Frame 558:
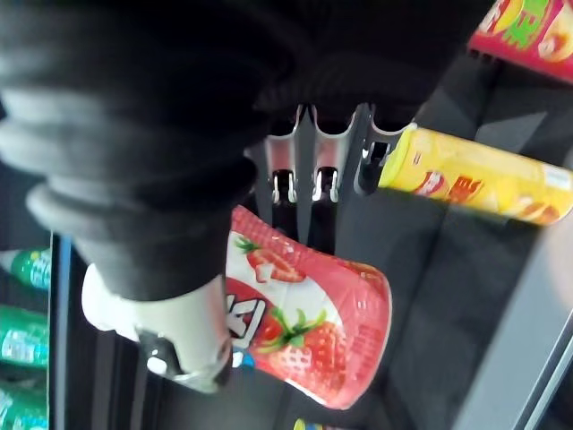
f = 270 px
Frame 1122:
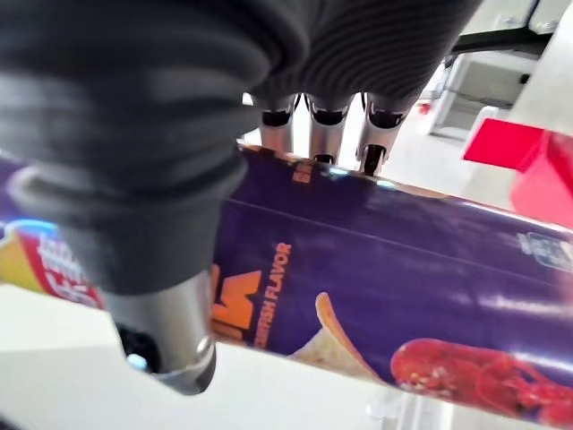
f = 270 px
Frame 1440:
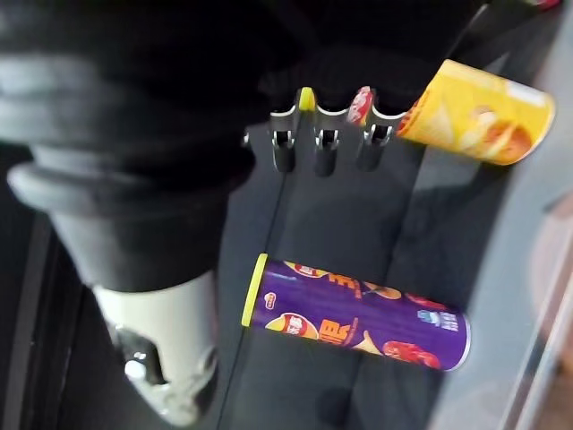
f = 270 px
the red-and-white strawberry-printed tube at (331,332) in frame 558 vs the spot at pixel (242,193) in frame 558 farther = red-and-white strawberry-printed tube at (331,332) in frame 558
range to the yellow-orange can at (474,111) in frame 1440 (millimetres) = 201
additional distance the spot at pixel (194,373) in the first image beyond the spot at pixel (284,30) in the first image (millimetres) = 27
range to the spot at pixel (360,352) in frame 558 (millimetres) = 99
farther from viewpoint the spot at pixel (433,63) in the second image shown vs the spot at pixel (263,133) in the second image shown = spot at pixel (263,133) in the second image shown
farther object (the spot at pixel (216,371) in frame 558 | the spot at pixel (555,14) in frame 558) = spot at pixel (555,14) in frame 558
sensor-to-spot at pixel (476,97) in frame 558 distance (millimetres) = 421
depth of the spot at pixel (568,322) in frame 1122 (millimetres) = 82
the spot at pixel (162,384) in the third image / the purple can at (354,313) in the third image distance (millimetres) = 164
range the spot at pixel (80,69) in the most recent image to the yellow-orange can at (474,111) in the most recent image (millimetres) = 247
